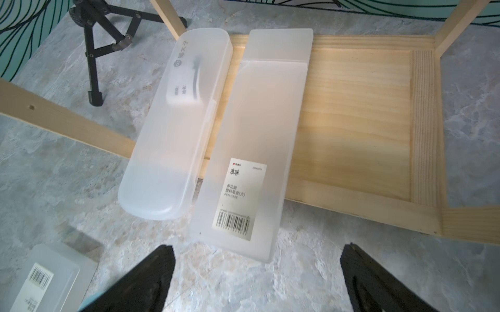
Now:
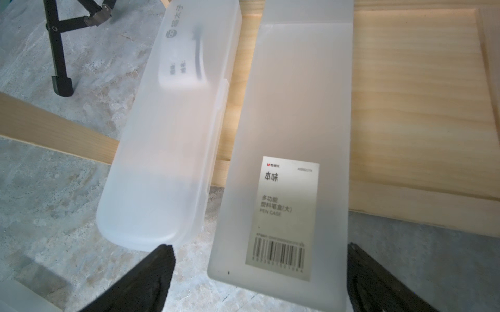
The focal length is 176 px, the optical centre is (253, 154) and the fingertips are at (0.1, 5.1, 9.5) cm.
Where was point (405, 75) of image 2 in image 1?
[350, 101]
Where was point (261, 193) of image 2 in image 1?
[227, 183]
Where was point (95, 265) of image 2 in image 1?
[121, 231]
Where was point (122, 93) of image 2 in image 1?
[140, 102]
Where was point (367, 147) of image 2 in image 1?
[314, 155]
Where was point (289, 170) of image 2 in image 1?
[246, 168]
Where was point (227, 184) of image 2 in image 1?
[205, 176]
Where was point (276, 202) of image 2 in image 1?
[235, 189]
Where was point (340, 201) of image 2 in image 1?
[277, 191]
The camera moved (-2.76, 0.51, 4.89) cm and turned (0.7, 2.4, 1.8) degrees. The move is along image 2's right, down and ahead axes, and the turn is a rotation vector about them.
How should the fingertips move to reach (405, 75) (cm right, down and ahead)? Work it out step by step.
Same point in image 1: (350, 101)
Lens distortion: small
Without the rotation = (350, 101) rotated by (-0.7, -2.4, -1.8) degrees = (339, 102)
Parallax in x = 339 - 405 = -66 px
Pixels from centre = 339 - 253 = 86 px
Depth = (focal length × move right - pixels from centre × move ahead) / parallax = (176 × (-2.76) - 86 × 4.89) / (-66) = (-485.76 - 420.54) / (-66) = -906.3 / (-66) = 13.7 cm
Right of the camera ≈ 11.9 cm
Down from the camera ≈ -5.8 cm
Offset = (right, down, depth) - fingertips = (11.9, -5.8, 13.7) - (0.1, 5.1, 9.5) = (11.8, -10.9, 4.2) cm
Between the fingers? no
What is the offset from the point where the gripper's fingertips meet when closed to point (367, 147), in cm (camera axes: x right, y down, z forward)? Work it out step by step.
Same point in image 1: (314, 155)
Lens distortion: small
Without the rotation = (314, 155) rotated by (-0.7, -2.4, -1.8) degrees = (306, 155)
Parallax in x = 306 - 367 = -61 px
Pixels from centre = 306 - 253 = 53 px
Depth = (focal length × move right - pixels from centre × move ahead) / parallax = (176 × (-2.76) - 53 × 4.89) / (-61) = (-485.76 - 259.17) / (-61) = -744.93 / (-61) = 12.2 cm
Right of the camera = (x - centre x) × depth / focal length = (367 - 253) × 12.2 / 176 = 7.9 cm
Down from the camera = (y - centre y) × depth / focal length = (147 - 154) × 12.2 / 176 = -0.5 cm
Offset = (right, down, depth) - fingertips = (7.9, -0.5, 12.2) - (0.1, 5.1, 9.5) = (7.8, -5.6, 2.7) cm
Between the fingers? no
